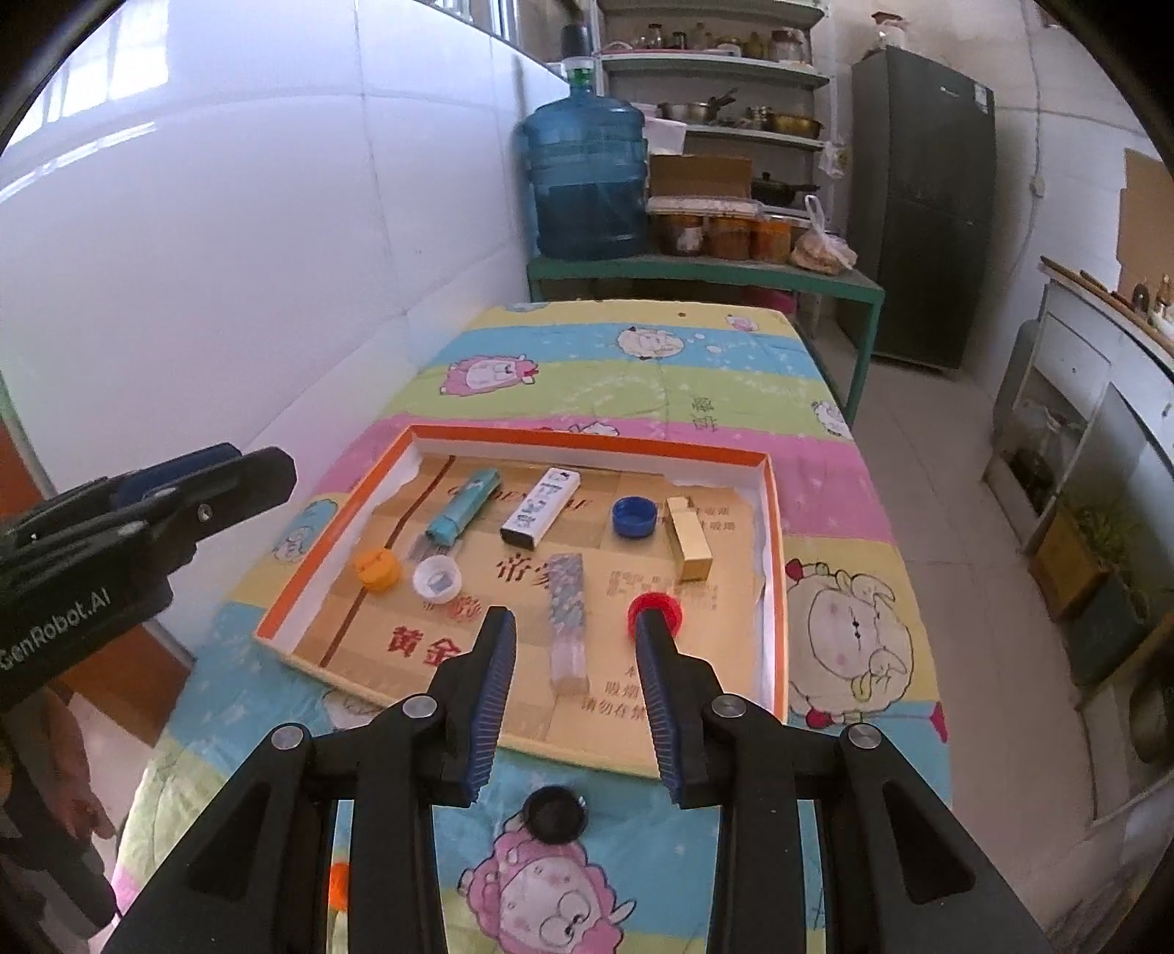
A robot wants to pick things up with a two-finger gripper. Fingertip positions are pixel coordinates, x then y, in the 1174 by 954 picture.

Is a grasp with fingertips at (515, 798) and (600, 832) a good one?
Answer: Yes

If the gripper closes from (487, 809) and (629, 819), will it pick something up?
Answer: Yes

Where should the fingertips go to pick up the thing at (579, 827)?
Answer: [[517, 790], [599, 840]]

